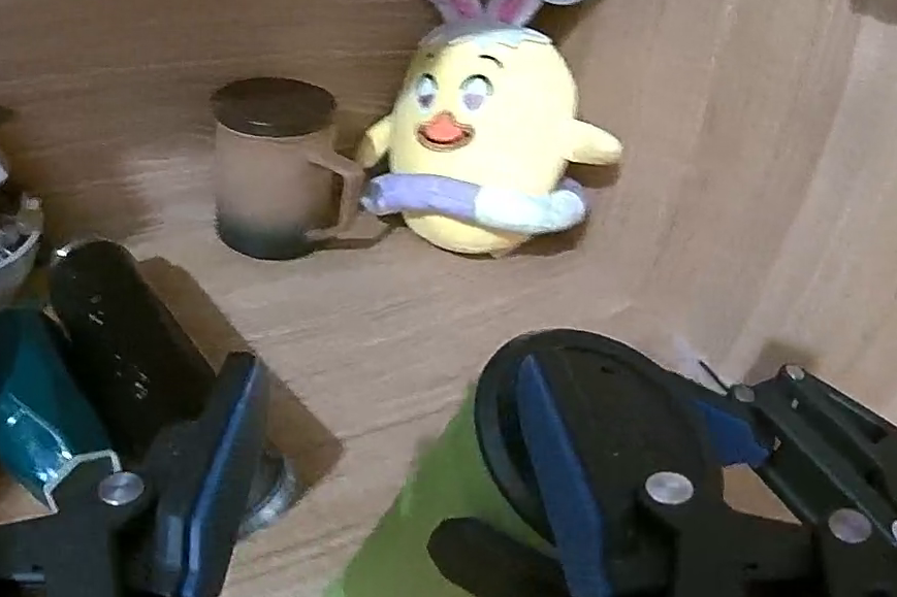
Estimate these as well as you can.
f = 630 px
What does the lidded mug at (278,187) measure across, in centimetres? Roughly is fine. 10 centimetres
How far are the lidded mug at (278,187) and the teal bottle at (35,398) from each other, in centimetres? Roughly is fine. 23 centimetres
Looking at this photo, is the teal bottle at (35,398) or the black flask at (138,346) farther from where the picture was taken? the black flask
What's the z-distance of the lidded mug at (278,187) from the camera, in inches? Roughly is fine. 17 inches
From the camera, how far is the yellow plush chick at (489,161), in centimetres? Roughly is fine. 45 centimetres
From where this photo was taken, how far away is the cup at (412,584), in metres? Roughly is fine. 0.15 metres
